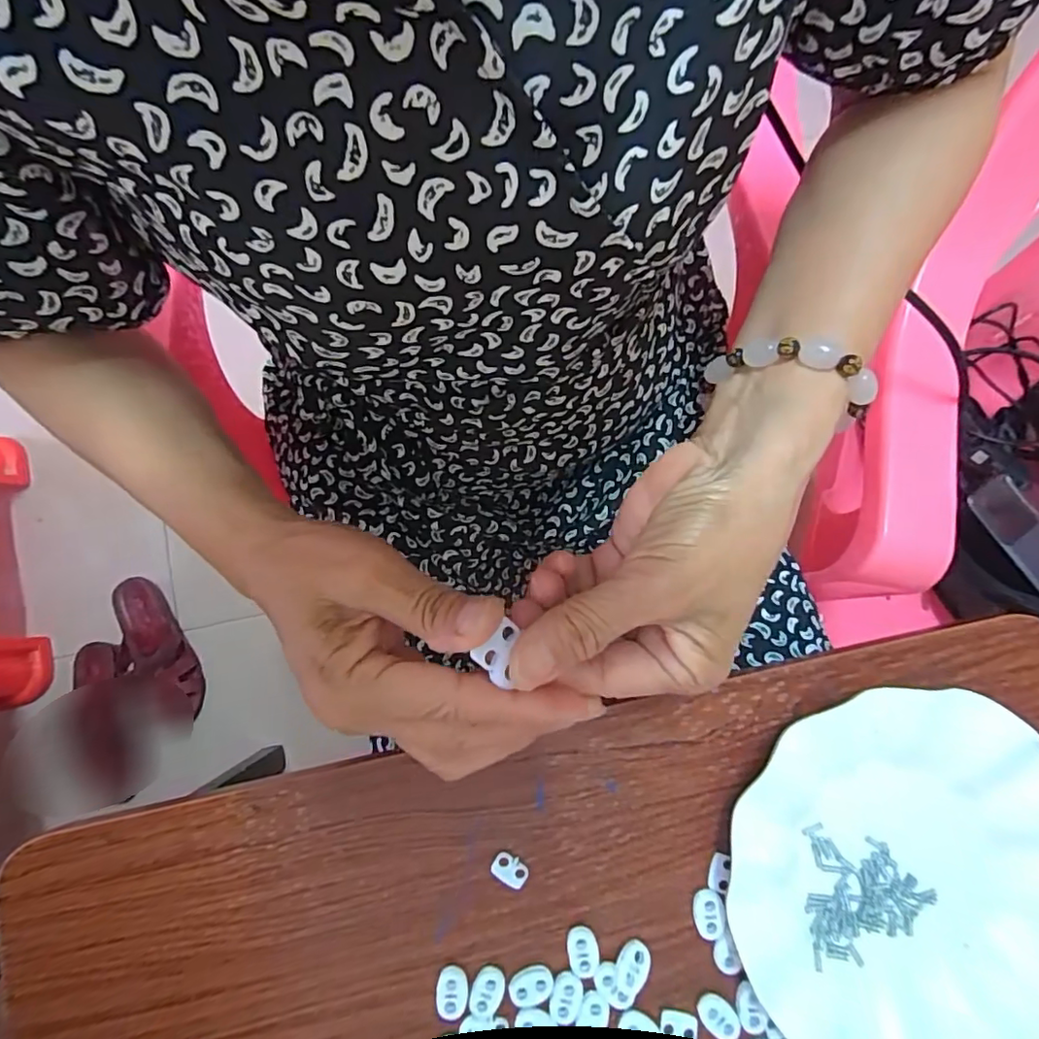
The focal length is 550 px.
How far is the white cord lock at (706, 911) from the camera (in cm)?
28.4
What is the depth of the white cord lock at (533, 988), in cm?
27.8
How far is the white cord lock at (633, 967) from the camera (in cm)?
27.9
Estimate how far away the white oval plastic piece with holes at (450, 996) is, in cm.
27.7
